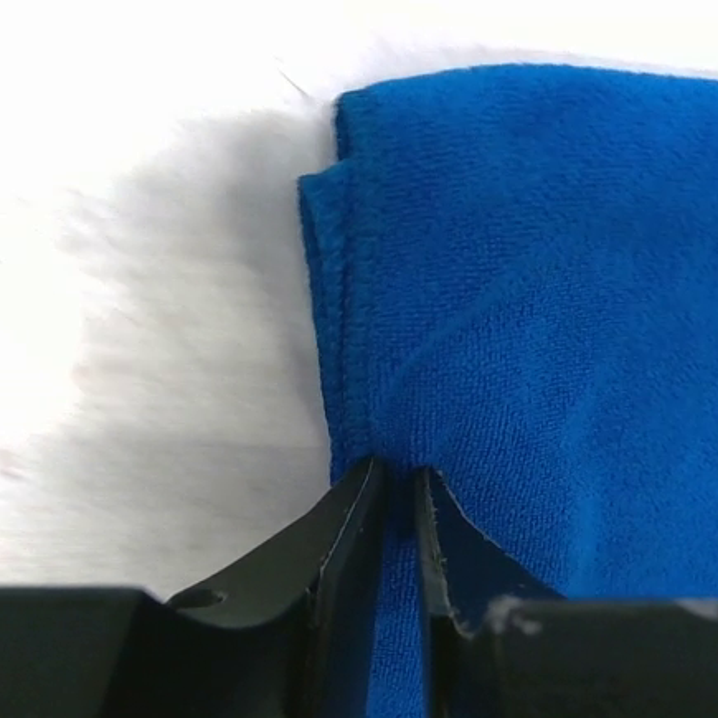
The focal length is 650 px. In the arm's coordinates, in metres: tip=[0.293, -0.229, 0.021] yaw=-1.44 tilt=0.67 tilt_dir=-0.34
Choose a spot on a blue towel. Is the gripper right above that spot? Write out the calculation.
Blue towel: pixel (644, 304)
Going straight down, the gripper lands at: (397, 478)
Offset right in the picture ≈ 0.061 m
Offset up in the picture ≈ 0.037 m
Picture right, in the arm's axes = (cos(yaw), sin(yaw)) = (cos(-1.44), sin(-1.44)) = (0.130, -0.991)
Picture up, in the arm's axes = (-sin(yaw), cos(yaw)) = (0.991, 0.130)
Move = offset right · picture right + offset up · picture up = 0.061 · (0.130, -0.991) + 0.037 · (0.991, 0.130) = (0.045, -0.056) m
Goal = tip + move = (0.293, -0.229) + (0.045, -0.056) = (0.338, -0.285) m
Distance to move = √(0.045² + (-0.056)²) = 0.072 m
Lined up (within 0.02 m)? 0.072 ≥ 0.02, so no
